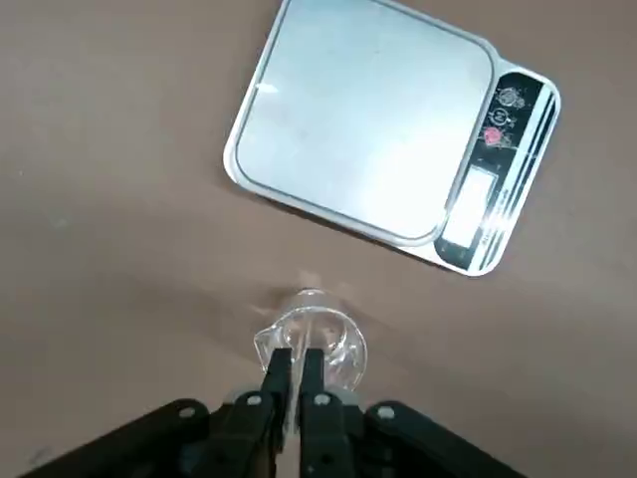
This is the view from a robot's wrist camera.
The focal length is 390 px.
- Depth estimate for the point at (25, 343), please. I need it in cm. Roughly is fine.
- Approximately 28 centimeters
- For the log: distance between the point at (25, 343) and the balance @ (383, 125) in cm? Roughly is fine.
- Approximately 30 centimeters
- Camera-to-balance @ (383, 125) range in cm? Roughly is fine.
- Approximately 25 centimeters
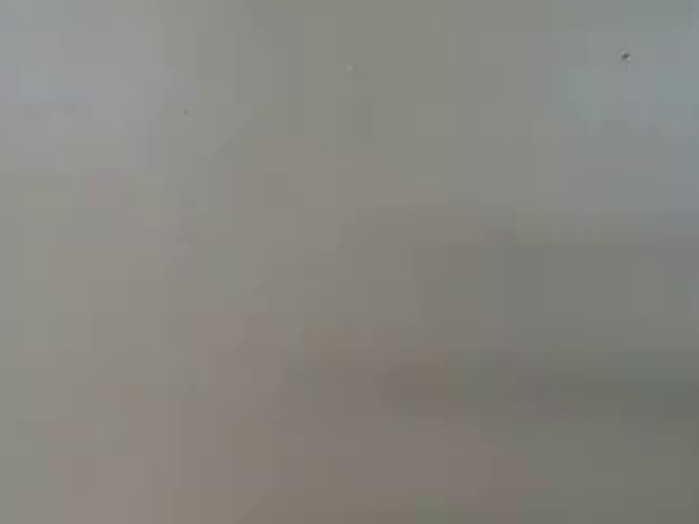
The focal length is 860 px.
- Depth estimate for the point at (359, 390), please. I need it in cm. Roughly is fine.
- Approximately 63 centimeters
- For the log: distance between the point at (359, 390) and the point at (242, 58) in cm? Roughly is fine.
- Approximately 25 centimeters
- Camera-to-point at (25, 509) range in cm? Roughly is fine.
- Approximately 62 centimeters
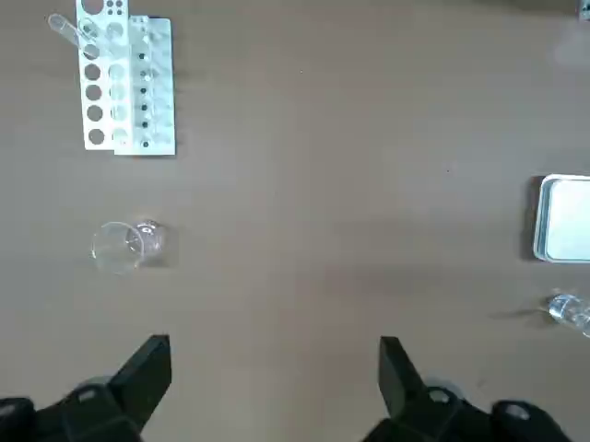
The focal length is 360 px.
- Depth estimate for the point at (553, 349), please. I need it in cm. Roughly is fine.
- Approximately 65 centimeters
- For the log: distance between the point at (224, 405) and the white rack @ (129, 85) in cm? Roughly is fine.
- Approximately 56 centimeters
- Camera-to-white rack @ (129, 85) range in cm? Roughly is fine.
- Approximately 50 centimeters
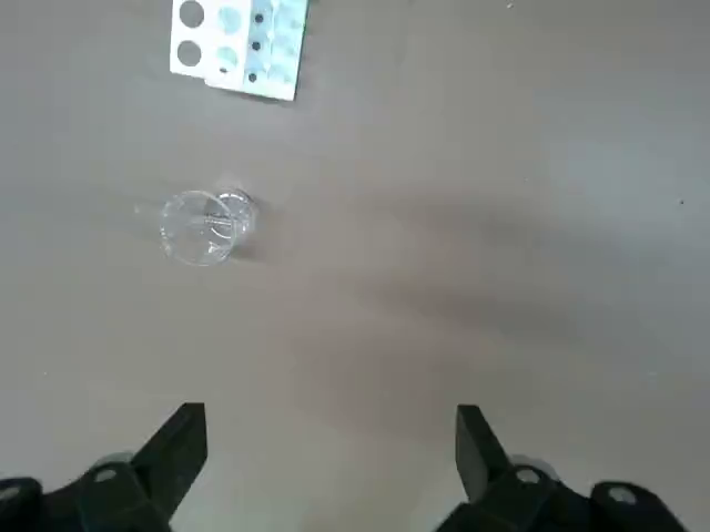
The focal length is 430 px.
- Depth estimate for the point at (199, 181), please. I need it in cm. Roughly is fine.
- Approximately 52 centimeters
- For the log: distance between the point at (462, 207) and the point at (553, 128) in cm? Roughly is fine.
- Approximately 13 centimeters
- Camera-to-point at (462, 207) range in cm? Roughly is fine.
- Approximately 51 centimeters
